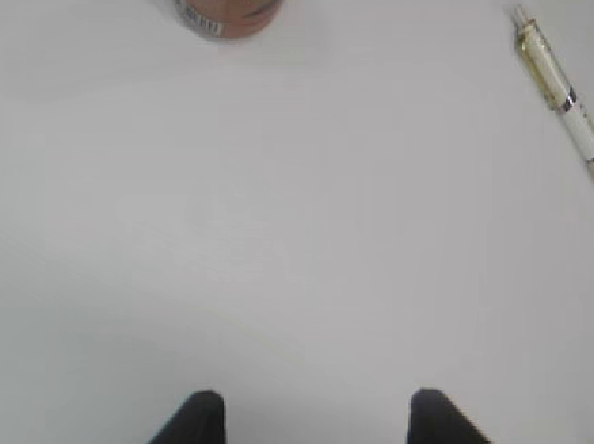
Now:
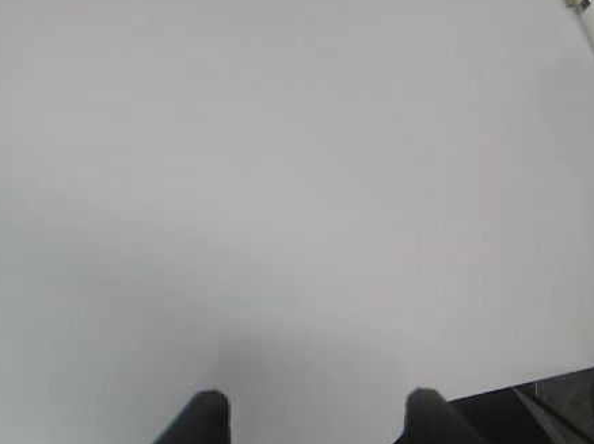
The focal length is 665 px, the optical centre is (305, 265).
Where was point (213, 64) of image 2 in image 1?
[221, 164]
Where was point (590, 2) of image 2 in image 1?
[571, 104]
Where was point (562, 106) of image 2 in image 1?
[549, 200]
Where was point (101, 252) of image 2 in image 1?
[109, 342]
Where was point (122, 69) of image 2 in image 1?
[136, 169]
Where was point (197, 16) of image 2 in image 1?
[206, 121]
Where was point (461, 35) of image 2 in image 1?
[452, 136]
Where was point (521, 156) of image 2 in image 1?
[512, 247]
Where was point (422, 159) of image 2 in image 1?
[418, 250]
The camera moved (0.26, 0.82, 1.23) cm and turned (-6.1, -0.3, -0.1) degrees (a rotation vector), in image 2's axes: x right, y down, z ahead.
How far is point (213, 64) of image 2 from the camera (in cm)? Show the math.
Match in image 1: (221, 164)
Lens distortion: small
Without the rotation = (221, 164) rotated by (6.1, 0.3, 0.1) degrees = (223, 90)
Shift in y = 90 - 64 = 26 px
Pixels from centre = 90 - 265 = -175 px
Depth = (focal length * move down - pixels from centre * move ahead) / shift = (665 * 0.82 - (-175) * 1.23) / 26 = (545.3 - (-215.25)) / 26 = 760.55 / 26 = 29.3 cm
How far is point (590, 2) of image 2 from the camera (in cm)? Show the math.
Match in image 1: (571, 104)
Lens distortion: small
Without the rotation = (571, 104) rotated by (6.1, 0.3, 0.1) degrees = (584, 27)
Shift in y = 27 - 2 = 25 px
Pixels from centre = 27 - 265 = -238 px
Depth = (focal length * move down - pixels from centre * move ahead) / shift = (665 * 0.82 - (-238) * 1.23) / 25 = (545.3 - (-292.74)) / 25 = 838.04 / 25 = 33.5 cm
